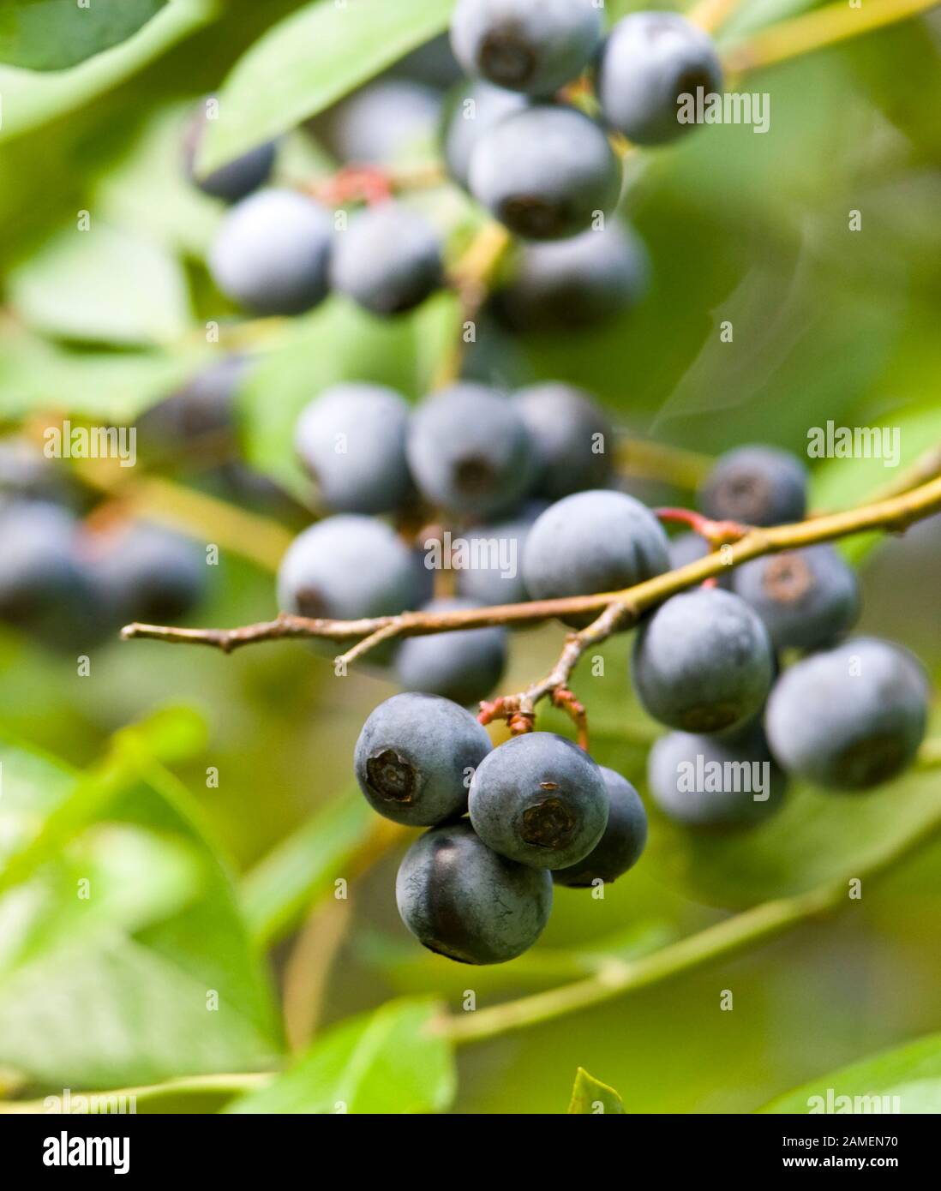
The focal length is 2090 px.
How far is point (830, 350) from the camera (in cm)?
26.4
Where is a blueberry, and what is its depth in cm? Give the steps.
Pixel: (470, 898)
Opposite edges: (402, 864), (541, 933)
Span in pixels = sqrt((541 - 402)^2 + (933 - 864)^2) = 155 px
Physical span ≈ 1.1 cm
Distance from the camera = focal length * physical span / span in pixels = 2090 * 1.1 / 155 = 14.8 cm
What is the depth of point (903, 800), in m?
0.230
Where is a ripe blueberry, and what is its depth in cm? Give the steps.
Pixel: (849, 715)
Opposite edges: (773, 751), (925, 677)
Span in pixels = sqrt((925 - 773)^2 + (751 - 677)^2) = 169 px
Physical span ≈ 1.5 cm
Distance from the camera = focal length * physical span / span in pixels = 2090 * 1.5 / 169 = 18.6 cm
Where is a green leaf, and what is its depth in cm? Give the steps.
Pixel: (368, 1068)
Opposite edges: (228, 1109), (449, 1047)
Span in pixels = sqrt((449 - 228)^2 + (1109 - 1047)^2) = 230 px
Physical span ≈ 2.2 cm
Distance from the camera = focal length * physical span / span in pixels = 2090 * 2.2 / 230 = 20.0 cm
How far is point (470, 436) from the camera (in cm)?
20.0
